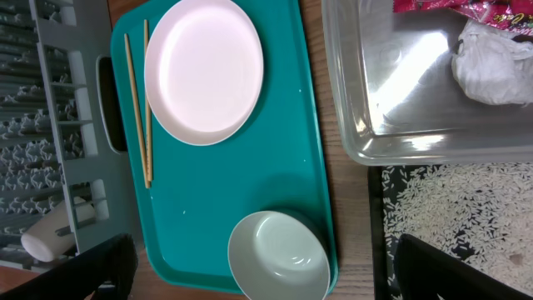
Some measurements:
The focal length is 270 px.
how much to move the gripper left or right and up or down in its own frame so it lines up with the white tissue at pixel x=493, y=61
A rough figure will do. right: 17 cm, then up: 5 cm
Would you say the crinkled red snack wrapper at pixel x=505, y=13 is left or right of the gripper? right
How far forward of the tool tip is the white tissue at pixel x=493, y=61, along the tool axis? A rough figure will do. approx. 14 cm
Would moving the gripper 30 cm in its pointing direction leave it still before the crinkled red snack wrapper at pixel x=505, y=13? no
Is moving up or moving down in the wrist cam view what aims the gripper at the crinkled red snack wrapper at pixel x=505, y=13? up
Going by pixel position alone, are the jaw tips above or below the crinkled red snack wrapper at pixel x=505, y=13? below
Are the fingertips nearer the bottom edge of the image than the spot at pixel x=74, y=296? no
